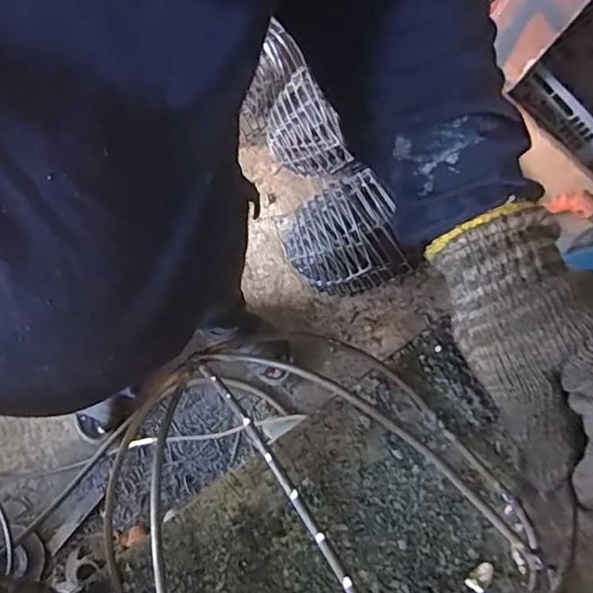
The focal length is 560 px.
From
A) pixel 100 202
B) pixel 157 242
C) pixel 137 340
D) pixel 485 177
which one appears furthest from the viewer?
pixel 485 177

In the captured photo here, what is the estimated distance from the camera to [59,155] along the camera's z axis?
0.211m

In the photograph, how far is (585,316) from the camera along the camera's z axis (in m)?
0.291

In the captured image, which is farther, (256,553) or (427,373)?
(427,373)

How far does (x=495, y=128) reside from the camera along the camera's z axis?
315mm

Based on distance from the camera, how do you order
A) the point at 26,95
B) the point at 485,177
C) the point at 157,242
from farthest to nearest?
the point at 485,177 > the point at 157,242 > the point at 26,95

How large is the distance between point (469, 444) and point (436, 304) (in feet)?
3.315

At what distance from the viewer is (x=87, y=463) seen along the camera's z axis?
1.143m

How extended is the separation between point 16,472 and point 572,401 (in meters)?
1.136

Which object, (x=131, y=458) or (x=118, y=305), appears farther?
(x=131, y=458)

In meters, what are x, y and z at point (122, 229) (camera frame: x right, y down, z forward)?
(-0.079, -0.030, 0.242)

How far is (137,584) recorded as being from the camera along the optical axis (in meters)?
0.324

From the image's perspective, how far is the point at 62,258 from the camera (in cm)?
23.1

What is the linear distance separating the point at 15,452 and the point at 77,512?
18.5 cm

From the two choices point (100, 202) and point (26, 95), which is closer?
point (26, 95)

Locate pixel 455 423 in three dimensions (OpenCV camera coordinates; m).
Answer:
(0.099, 0.082, 0.375)

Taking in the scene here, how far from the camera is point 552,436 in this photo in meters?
0.302

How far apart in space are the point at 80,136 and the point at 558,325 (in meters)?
0.239

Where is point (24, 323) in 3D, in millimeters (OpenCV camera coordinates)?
(-123, 12, 238)

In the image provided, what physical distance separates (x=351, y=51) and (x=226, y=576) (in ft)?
1.051

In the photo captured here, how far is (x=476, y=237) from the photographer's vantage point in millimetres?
314

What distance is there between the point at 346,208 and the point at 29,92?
3.409ft

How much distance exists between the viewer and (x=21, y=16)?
0.157 meters
